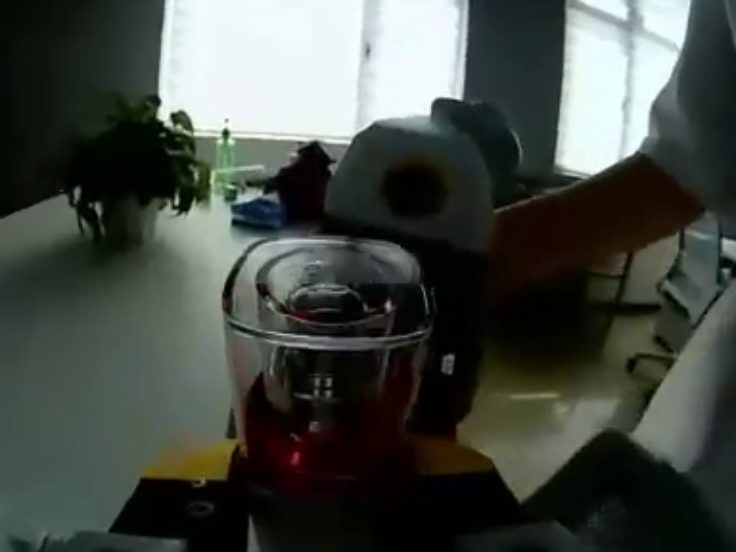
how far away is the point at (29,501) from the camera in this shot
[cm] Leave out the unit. 22.3
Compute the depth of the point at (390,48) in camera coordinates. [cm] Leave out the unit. 209.4
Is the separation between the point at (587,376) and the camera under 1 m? no
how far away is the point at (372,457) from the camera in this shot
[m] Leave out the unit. 0.089
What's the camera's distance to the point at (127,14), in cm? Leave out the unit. 177.1
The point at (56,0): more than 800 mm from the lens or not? yes
